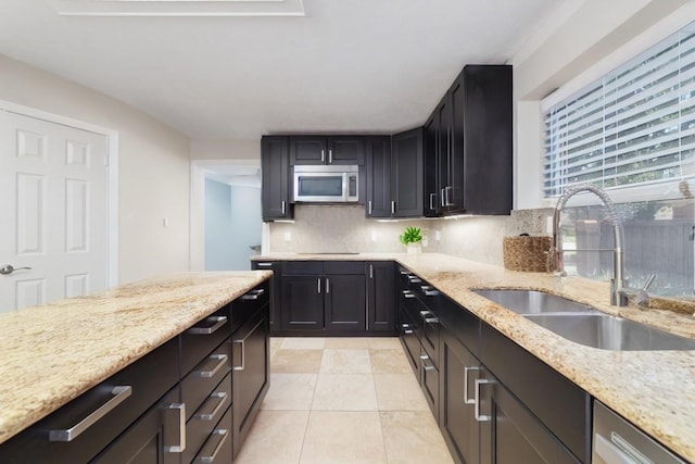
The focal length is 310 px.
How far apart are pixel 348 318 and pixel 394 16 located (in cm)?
270

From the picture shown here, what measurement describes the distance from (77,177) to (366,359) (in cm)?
288

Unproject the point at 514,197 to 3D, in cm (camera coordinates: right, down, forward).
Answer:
(114, -24, 213)

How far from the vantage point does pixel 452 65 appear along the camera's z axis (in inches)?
86.6

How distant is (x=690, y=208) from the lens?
1.17m

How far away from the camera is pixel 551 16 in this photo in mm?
1707

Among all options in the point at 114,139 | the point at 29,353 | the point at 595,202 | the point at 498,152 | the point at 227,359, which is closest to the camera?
the point at 29,353

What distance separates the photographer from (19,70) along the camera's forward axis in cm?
219

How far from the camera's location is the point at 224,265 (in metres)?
6.70

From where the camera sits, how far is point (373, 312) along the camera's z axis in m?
3.36

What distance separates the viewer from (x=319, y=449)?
166 cm

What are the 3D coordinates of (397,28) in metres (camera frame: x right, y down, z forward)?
(0.29, -1.17, 1.81)

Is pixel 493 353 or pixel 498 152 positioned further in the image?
pixel 498 152

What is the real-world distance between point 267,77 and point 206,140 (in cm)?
204

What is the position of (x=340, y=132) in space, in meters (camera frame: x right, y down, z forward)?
(-0.08, -1.15, 3.60)

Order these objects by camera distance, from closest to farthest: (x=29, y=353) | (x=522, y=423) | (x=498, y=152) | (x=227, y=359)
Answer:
(x=29, y=353)
(x=522, y=423)
(x=227, y=359)
(x=498, y=152)

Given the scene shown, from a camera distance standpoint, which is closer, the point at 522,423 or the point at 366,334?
the point at 522,423

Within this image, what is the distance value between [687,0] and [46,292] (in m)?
3.96

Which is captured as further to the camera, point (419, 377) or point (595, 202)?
point (419, 377)

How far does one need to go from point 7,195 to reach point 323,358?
263 cm

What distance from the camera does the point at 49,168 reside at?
2389 millimetres

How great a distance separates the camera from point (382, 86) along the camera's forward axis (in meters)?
2.50

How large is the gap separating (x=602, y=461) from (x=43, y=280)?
326 cm
